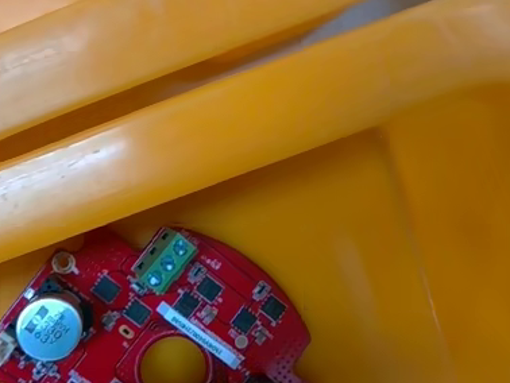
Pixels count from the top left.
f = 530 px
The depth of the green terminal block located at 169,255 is 5 inches.
